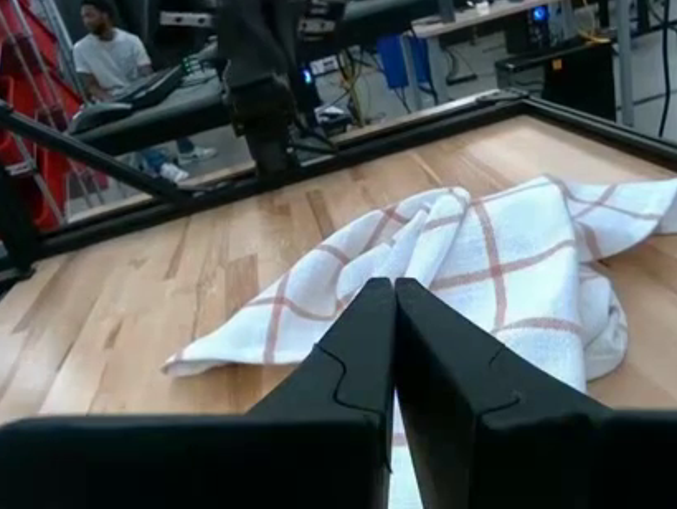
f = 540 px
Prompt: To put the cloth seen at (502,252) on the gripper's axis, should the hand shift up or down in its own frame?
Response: down

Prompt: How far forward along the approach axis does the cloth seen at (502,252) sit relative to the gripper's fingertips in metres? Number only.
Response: 0.23

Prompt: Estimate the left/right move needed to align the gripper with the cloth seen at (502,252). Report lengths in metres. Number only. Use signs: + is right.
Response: 0.09

